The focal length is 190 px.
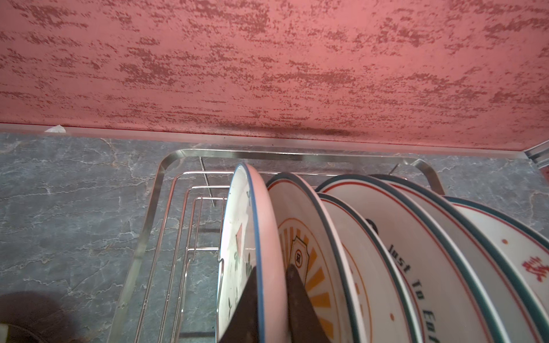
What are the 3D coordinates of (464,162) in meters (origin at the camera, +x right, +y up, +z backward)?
(0.373, 0.018, -0.388)

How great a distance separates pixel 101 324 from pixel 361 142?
0.47 m

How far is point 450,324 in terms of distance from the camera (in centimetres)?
9.9

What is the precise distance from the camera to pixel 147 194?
293mm

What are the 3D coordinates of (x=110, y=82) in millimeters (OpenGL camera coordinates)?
(-233, 119, -269)

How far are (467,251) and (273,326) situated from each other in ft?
0.34

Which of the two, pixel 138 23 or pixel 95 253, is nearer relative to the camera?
pixel 138 23

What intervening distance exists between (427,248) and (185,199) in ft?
0.94

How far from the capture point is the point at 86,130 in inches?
12.95

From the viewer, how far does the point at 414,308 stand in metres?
0.10

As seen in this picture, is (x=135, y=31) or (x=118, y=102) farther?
(x=118, y=102)

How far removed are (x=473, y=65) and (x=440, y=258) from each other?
0.956ft

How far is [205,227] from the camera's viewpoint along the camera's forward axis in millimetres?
282

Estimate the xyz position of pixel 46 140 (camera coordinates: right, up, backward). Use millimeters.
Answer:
(-377, 49, -312)

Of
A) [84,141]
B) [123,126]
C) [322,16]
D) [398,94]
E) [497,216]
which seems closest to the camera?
[497,216]

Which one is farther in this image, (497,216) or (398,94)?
(398,94)

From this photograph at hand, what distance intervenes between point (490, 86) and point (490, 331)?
1.164 feet

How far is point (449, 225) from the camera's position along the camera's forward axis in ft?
0.36

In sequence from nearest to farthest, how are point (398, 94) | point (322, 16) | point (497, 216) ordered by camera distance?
point (497, 216) → point (322, 16) → point (398, 94)

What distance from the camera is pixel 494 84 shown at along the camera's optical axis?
285 mm

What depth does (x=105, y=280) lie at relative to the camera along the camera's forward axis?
0.24 m

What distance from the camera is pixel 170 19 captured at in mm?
201

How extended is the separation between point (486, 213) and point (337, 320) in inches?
6.71
